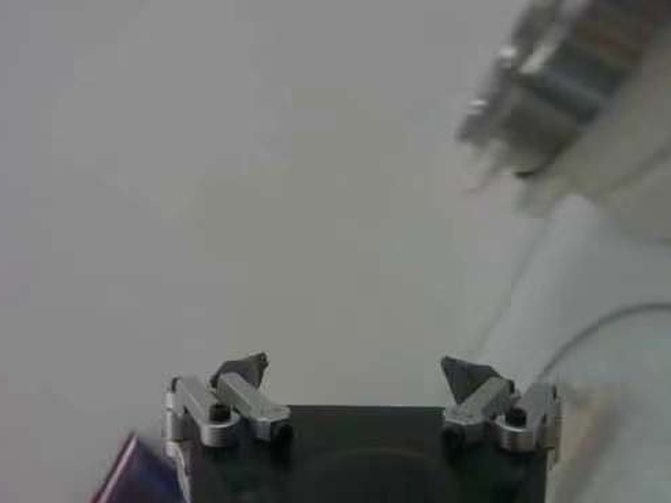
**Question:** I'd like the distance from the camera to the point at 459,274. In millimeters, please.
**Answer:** The depth is 738mm.

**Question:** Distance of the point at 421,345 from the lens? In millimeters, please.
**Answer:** Its depth is about 751mm.

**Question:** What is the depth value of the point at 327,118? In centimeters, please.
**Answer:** Close to 74cm.

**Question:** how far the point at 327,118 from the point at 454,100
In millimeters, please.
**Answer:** Roughly 207mm.

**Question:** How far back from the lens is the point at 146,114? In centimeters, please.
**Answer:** It's 77cm away.

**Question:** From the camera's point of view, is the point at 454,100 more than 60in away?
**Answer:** nope

